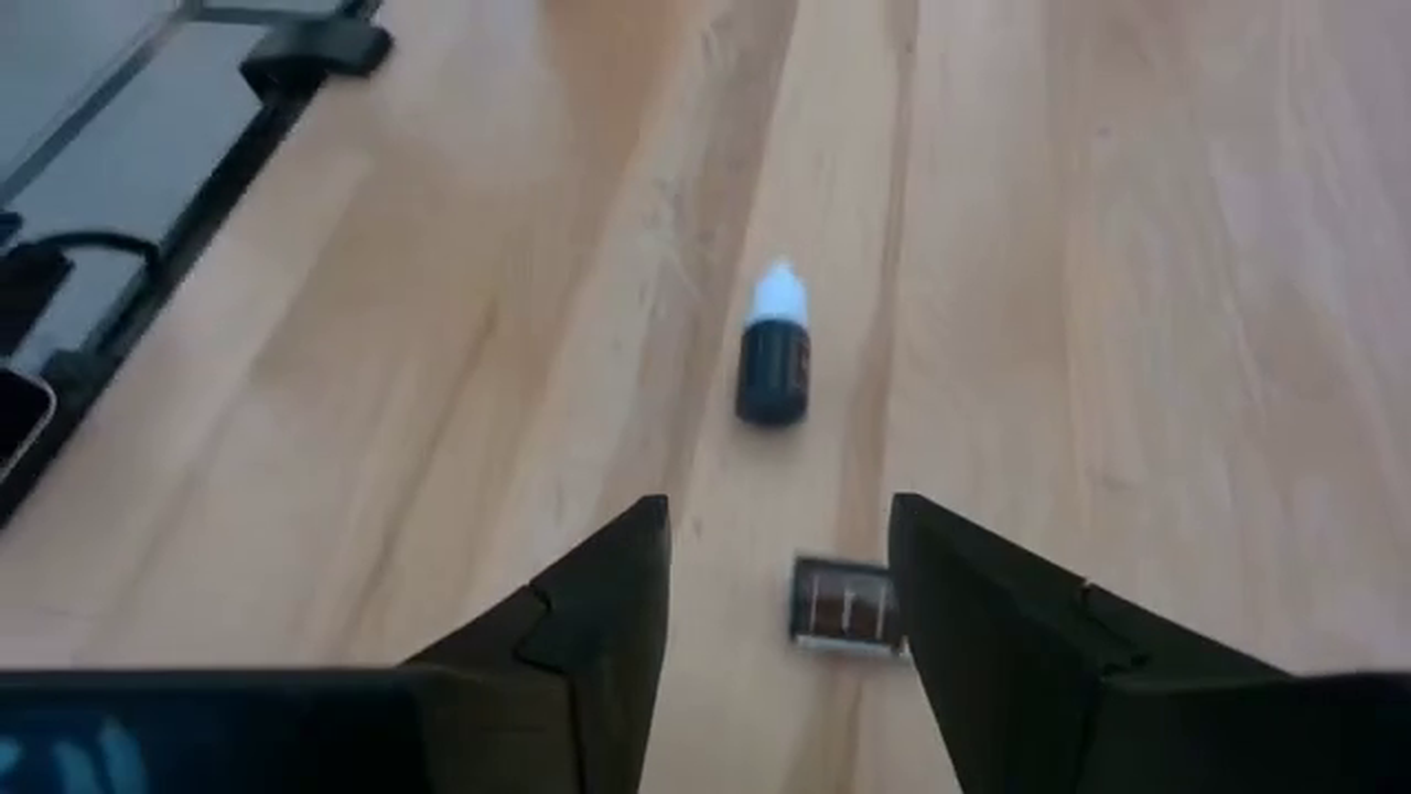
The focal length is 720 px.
[request] What width must the gripper clear to close on the tiny dark-labelled bottle? Answer in a sentence.
[reply] I'd estimate 18 millimetres.
[request] please estimate depth for the tiny dark-labelled bottle
Tell me briefly.
[reply] About 179 millimetres from the camera.
